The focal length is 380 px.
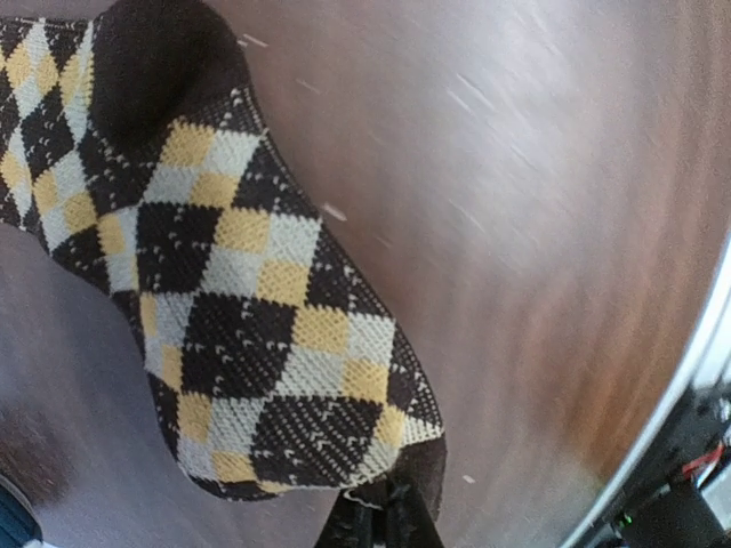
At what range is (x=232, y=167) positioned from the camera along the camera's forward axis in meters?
0.09

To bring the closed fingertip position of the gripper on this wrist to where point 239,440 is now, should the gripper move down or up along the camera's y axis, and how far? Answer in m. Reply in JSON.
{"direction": "up", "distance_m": 0.018}

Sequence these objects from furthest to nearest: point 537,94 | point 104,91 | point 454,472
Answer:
point 454,472 > point 537,94 > point 104,91

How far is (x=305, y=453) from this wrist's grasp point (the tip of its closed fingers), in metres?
0.03

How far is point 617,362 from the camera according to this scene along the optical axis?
143mm

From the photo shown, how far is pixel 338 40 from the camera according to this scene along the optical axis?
9.0 centimetres

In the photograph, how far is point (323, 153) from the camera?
0.340 ft

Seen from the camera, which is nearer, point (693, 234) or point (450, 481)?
point (693, 234)

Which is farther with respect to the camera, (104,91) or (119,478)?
(119,478)

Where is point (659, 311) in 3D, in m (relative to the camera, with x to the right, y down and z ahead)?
(0.121, 0.011, 0.133)

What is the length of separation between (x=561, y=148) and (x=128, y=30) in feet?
0.41

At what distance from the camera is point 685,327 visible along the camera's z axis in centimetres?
13.9

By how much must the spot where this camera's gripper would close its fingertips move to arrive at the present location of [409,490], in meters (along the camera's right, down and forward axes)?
(0.007, -0.006, -0.013)

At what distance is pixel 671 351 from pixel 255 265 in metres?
0.18

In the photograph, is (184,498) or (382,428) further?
(184,498)

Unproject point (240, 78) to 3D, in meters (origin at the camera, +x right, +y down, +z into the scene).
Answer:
(-0.034, -0.052, 0.083)

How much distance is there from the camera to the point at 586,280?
0.411 feet

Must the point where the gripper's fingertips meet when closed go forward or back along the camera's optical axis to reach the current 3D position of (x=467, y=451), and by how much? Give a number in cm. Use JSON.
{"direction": "forward", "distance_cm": 6.7}

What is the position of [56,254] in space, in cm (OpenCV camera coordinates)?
(-9.7, -1.0, 9.0)

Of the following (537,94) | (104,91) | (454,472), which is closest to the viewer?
(104,91)

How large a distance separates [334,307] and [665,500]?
0.803ft

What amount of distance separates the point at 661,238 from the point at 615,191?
33 mm

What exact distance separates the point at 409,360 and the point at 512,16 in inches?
3.96

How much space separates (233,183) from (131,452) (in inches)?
6.21

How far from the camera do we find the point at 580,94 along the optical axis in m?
0.10

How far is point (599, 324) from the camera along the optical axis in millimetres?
134

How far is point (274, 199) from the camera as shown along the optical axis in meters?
0.09
